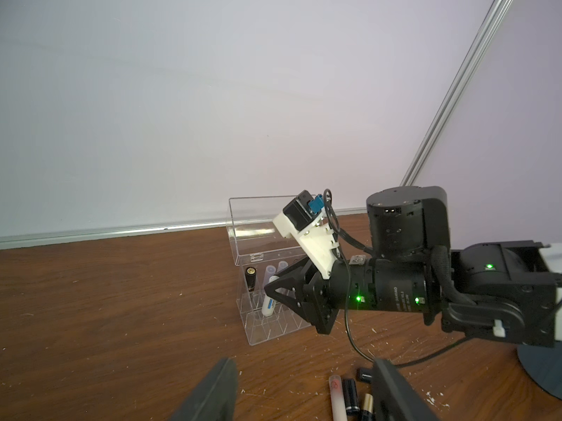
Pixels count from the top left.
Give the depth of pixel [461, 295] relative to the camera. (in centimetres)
about 18.1 centimetres

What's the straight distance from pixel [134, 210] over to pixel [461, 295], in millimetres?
about 595 millimetres

